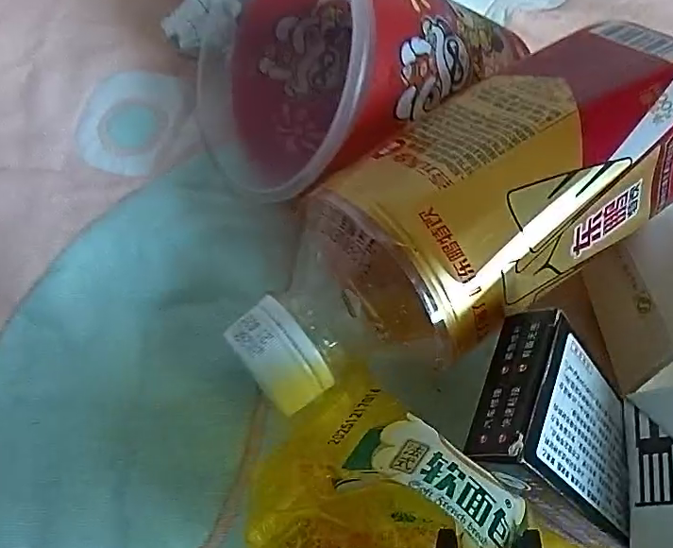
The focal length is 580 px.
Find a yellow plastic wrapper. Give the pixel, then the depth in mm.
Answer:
(382, 519), 116 mm

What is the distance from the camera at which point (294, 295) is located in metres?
0.153

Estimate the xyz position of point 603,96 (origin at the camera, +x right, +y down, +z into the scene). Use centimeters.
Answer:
(7.4, -5.5, 15.4)

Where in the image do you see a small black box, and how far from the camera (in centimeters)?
(552, 415), 13.0 centimeters

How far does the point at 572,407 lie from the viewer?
0.445 feet

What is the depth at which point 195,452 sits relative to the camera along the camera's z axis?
153 millimetres

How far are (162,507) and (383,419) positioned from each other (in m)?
0.066

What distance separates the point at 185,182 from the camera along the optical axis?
0.197m

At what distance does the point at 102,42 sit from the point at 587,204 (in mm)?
197

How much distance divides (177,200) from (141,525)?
10.3 cm

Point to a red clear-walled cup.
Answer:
(316, 65)

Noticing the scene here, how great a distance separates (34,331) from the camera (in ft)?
0.506

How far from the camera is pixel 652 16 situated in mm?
272

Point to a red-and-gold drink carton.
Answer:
(533, 169)

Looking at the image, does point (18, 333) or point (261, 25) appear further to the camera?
point (261, 25)

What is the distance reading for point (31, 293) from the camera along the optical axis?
0.159m

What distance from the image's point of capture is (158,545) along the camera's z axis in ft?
0.448

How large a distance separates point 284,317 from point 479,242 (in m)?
0.052

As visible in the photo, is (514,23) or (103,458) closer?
(103,458)

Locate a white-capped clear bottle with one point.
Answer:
(288, 349)

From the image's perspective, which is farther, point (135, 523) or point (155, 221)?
point (155, 221)

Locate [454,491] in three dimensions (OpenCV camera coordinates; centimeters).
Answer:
(2.3, 4.4, 11.1)
